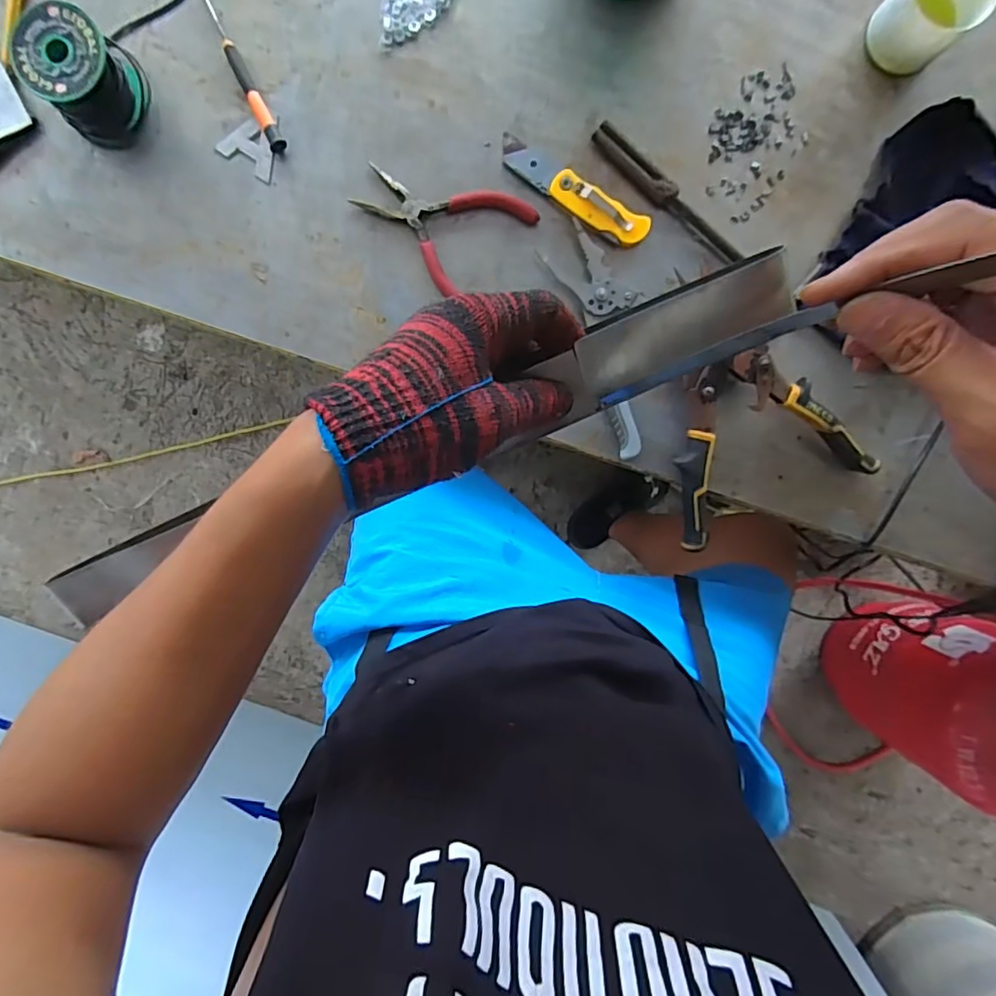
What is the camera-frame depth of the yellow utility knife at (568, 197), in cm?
48.7
